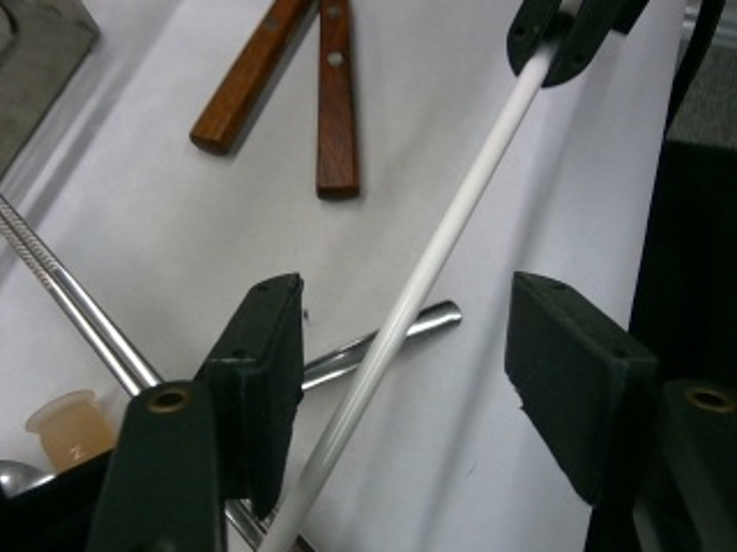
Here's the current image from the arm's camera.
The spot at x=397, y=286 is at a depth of 179 millimetres.
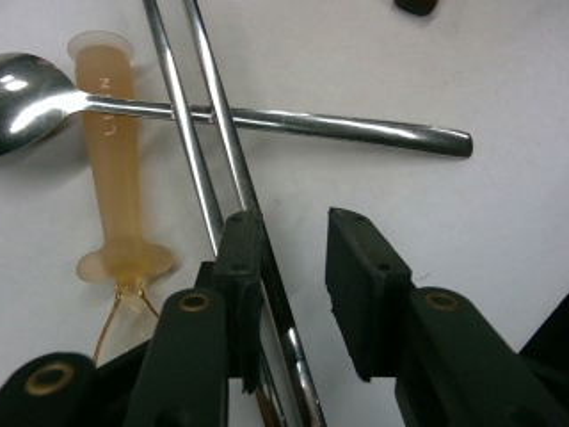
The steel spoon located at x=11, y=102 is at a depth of 114 millimetres.
